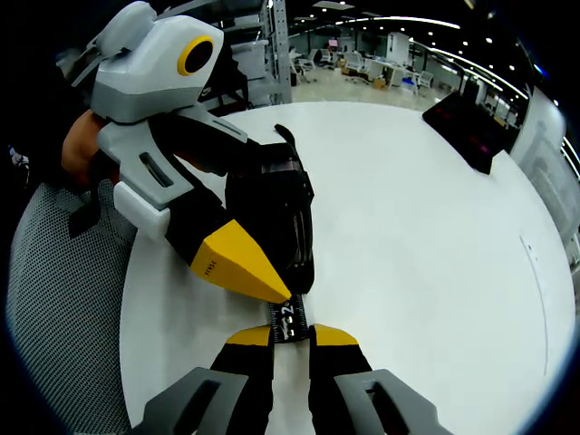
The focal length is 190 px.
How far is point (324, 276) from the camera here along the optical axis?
0.470 ft

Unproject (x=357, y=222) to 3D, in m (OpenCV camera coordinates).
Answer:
(0.060, -0.006, 0.167)

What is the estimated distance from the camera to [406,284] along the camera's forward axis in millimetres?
132

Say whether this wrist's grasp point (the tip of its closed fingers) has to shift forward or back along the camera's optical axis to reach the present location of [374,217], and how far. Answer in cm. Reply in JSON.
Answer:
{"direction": "forward", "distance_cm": 4.4}

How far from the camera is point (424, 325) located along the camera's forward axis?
0.365ft

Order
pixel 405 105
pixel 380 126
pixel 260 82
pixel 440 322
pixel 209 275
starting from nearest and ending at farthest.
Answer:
1. pixel 209 275
2. pixel 440 322
3. pixel 380 126
4. pixel 260 82
5. pixel 405 105

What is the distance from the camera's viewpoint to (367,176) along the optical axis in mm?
200

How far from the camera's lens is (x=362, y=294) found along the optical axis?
133 mm

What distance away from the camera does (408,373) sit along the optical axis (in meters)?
0.09

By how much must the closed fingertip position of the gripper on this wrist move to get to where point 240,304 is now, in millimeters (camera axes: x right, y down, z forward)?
(-43, -5, 11)

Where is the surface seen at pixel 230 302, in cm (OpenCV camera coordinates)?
(-4.7, 5.7, 13.7)

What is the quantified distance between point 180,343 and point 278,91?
1.08 metres

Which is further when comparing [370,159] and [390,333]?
[370,159]

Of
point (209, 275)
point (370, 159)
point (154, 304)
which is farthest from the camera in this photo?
point (370, 159)

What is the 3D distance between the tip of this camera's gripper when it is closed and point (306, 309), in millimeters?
9

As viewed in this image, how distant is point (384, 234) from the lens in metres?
0.16

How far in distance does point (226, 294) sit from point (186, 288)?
0.04m

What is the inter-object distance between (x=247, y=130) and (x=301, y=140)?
12.7 cm

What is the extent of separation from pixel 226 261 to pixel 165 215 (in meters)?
0.04

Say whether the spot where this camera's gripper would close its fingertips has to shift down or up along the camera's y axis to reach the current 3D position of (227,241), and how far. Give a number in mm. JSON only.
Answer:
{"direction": "up", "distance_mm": 57}

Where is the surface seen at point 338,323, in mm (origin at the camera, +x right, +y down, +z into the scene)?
(33, 67, 123)

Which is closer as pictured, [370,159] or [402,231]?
[402,231]

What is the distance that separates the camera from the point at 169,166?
3.26 inches

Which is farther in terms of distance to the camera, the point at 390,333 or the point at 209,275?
the point at 390,333

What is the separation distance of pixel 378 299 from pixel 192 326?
0.15 meters

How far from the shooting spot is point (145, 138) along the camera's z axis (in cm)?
7.8

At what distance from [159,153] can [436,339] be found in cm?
23.1
